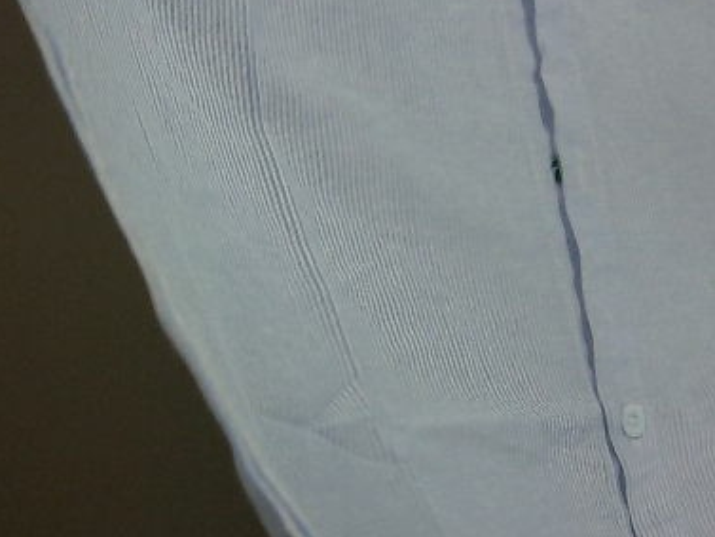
Operator: Estimate depth: the spot at pixel <63, 477>. Report lengths in millimetres. Roughly is fine.
Robot: ~317mm
Operator: How far away does the spot at pixel <109, 479> sit from the point where this was shot? Report lengths in millimetres. Roughly is fine.
Robot: ~324mm
Operator: Quick one: depth of the spot at pixel <61, 422>? Report lengths in millimetres. Roughly is fine.
Robot: ~320mm
